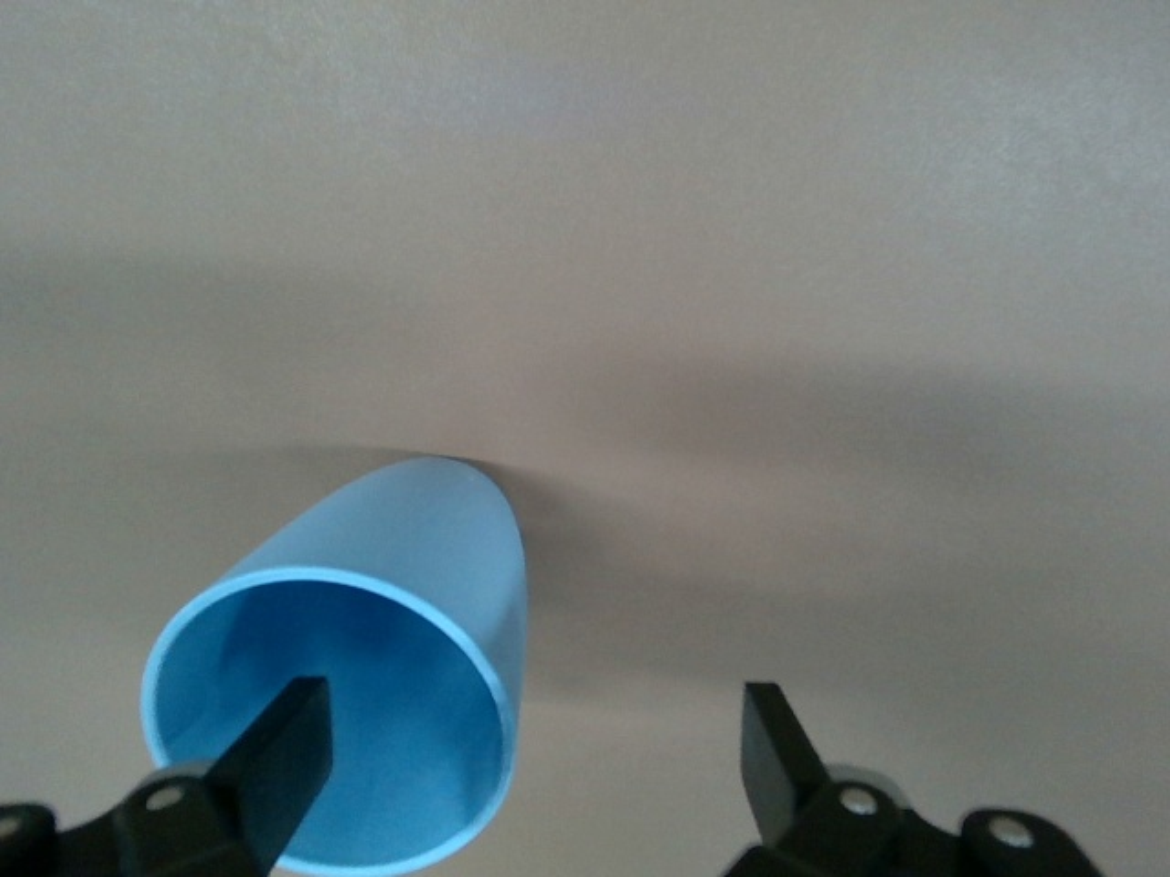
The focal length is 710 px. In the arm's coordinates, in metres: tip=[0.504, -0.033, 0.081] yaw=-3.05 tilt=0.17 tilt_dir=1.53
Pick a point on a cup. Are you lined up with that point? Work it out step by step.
Cup: at (421, 549)
Spot straight below the gripper: (561, 544)
Offset right in the image ≈ -0.026 m
Offset up in the image ≈ 0.037 m
Image right, in the arm's axes = (cos(yaw), sin(yaw)) = (cos(-3.05), sin(-3.05)) = (-0.996, -0.091)
Image up, in the arm's axes = (-sin(yaw), cos(yaw)) = (0.091, -0.996)
Move = offset right * image right + offset up * image up = -0.026 * (-0.996, -0.091) + 0.037 * (0.091, -0.996) = (0.029, -0.034) m
Target = tip + move = (0.504, -0.033) + (0.029, -0.034) = (0.533, -0.067) m
Length of the move = sqrt(0.029^2 + (-0.034)^2) = 0.045 m
Lined up (within 0.02 m)? 0.045 >= 0.02, so no
